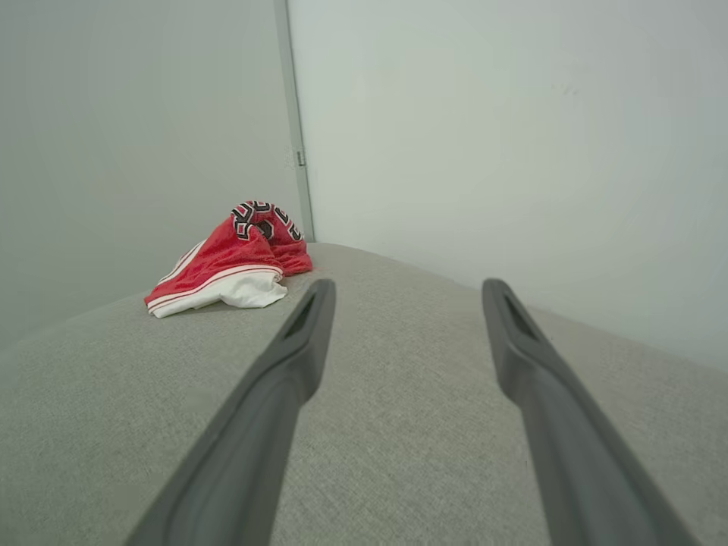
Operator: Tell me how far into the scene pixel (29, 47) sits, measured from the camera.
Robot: Pixel (29, 47) sits 59.9 cm from the camera.
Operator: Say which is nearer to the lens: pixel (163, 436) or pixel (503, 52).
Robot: Of pixel (163, 436) and pixel (503, 52), the one in front from the camera's view is pixel (163, 436).
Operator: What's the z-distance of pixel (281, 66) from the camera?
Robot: The distance from the camera to pixel (281, 66) is 87.7 cm.
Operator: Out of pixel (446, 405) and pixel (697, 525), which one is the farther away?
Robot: Between pixel (446, 405) and pixel (697, 525), the greater distance from the camera belongs to pixel (446, 405).
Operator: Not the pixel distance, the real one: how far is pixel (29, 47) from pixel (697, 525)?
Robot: The vector from pixel (29, 47) to pixel (697, 525) has a length of 96.8 cm.
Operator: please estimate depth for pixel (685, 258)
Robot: From the lens, pixel (685, 258) is about 43.2 cm away.
